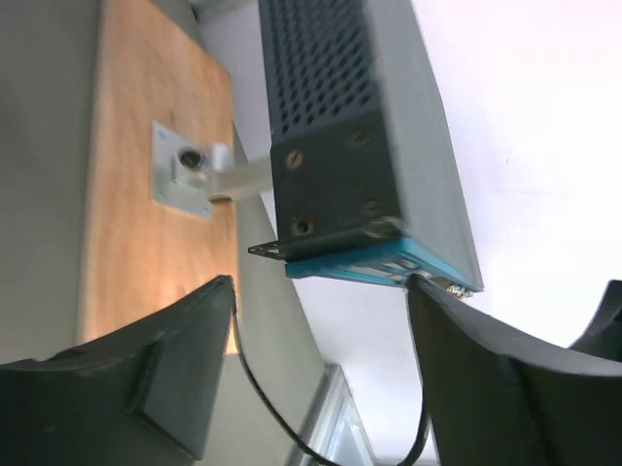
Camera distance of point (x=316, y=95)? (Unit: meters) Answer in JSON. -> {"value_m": 0.127}
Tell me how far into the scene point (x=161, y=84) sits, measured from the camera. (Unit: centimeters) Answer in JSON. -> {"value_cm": 46.8}
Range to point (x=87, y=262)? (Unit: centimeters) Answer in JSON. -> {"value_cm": 33.8}
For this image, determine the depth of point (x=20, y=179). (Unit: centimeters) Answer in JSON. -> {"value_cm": 30.8}
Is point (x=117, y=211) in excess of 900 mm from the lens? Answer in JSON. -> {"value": false}
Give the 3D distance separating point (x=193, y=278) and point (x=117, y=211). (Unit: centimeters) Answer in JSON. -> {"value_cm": 11.9}
